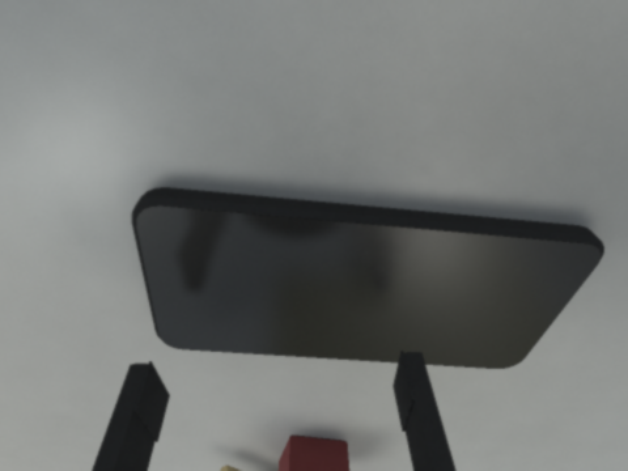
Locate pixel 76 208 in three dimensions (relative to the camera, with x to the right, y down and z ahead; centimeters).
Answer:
(-7.1, -0.8, 11.3)

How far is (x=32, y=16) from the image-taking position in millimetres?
82

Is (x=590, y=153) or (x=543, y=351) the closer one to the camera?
(x=590, y=153)

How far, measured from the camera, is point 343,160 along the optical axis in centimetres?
10.5

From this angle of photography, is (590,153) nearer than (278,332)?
Yes

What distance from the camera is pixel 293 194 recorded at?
0.111 m

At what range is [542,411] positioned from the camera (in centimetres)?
19.1

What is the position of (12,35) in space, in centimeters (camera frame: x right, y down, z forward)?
(-6.8, -4.5, 8.4)

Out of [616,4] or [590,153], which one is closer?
[616,4]

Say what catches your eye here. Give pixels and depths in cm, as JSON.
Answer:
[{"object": "phone", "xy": [353, 278], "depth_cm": 12.1}]

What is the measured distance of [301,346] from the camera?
0.467ft

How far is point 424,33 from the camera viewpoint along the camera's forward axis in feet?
0.281

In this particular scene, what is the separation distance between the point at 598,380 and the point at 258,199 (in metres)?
0.176

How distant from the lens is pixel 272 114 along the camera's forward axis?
0.316 ft

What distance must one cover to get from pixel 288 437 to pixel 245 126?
0.175 metres

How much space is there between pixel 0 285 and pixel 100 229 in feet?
0.163

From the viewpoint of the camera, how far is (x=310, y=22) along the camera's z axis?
0.084 meters

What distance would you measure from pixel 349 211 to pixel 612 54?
0.071 metres
